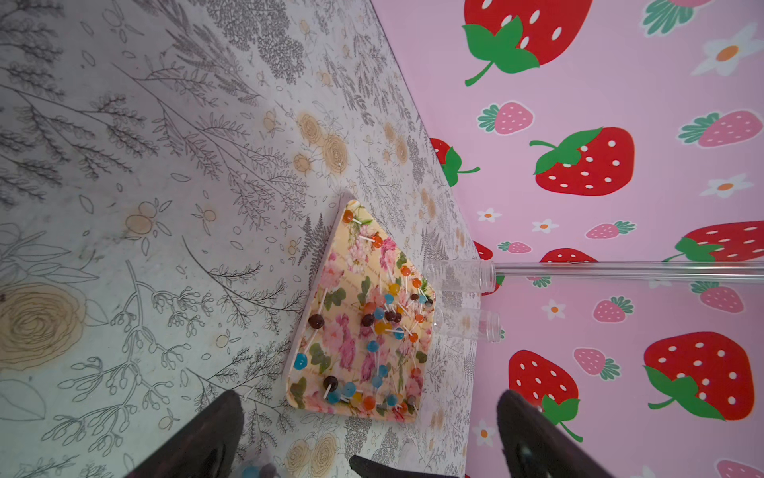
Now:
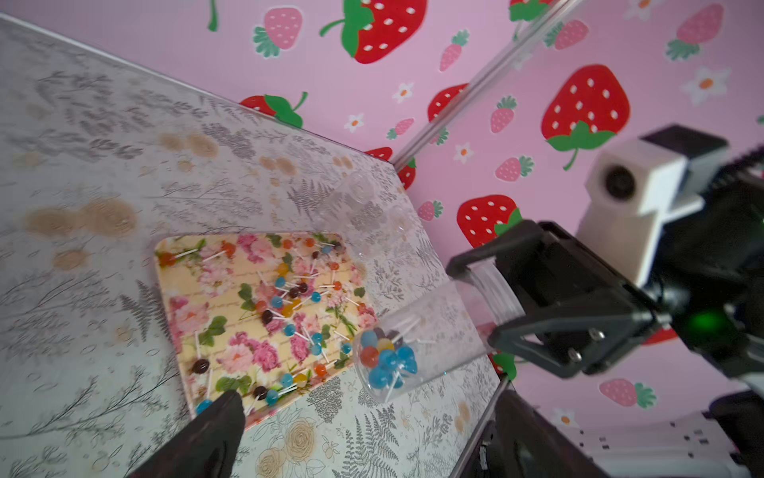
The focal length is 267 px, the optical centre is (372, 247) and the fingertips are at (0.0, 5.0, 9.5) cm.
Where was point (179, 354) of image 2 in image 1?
[311, 298]
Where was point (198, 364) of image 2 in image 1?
[315, 318]
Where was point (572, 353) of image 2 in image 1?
out of view
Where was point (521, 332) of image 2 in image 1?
out of view
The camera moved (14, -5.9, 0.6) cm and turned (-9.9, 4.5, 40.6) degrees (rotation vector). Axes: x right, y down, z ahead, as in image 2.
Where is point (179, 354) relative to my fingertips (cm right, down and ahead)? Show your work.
Match in image 1: (311, 298)
Lens distortion: small
Corrected for the turn = (311, 298) rotated by (9.9, -4.5, -40.6) degrees = (324, 289)
Shift in x = 324 - 179 = 145 px
Pixels from centre = 324 - 372 = -48 px
Depth = (focal length * move right - pixels from centre * move ahead) / shift = (267 * 14 - (-48) * 0.6) / 145 = (3738 - (-28.8)) / 145 = 3766.8 / 145 = 26.0 cm
Right of the camera ≈ -18.8 cm
Down from the camera ≈ 9.7 cm
From the fingertips = (right, down, depth) - fingertips = (-18.8, 9.7, 26.0) - (0.0, 5.0, 9.5) = (-18.8, 4.7, 16.5) cm
Between the fingers? no
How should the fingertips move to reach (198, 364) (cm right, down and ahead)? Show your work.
Match in image 1: (315, 318)
Lens distortion: small
Corrected for the turn = (315, 318) rotated by (9.9, -4.5, -40.6) degrees = (340, 301)
Shift in x = 340 - 198 = 142 px
Pixels from centre = 340 - 372 = -32 px
Depth = (focal length * move right - pixels from centre * move ahead) / shift = (267 * 14 - (-32) * 0.6) / 142 = (3738 - (-19.2)) / 142 = 3757.2 / 142 = 26.5 cm
Right of the camera ≈ -17.2 cm
Down from the camera ≈ 10.8 cm
From the fingertips = (right, down, depth) - fingertips = (-17.2, 10.8, 26.5) - (0.0, 5.0, 9.5) = (-17.2, 5.8, 17.0) cm
Between the fingers? no
